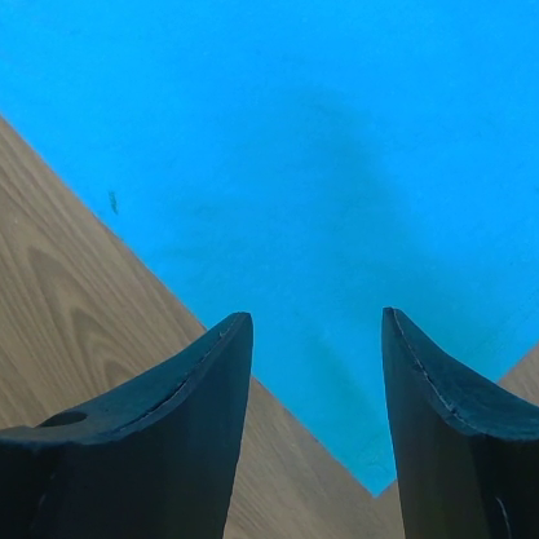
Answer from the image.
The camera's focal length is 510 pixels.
The Euclidean distance from the gripper fingertips to the cloth located at [326, 136] is 11 cm.
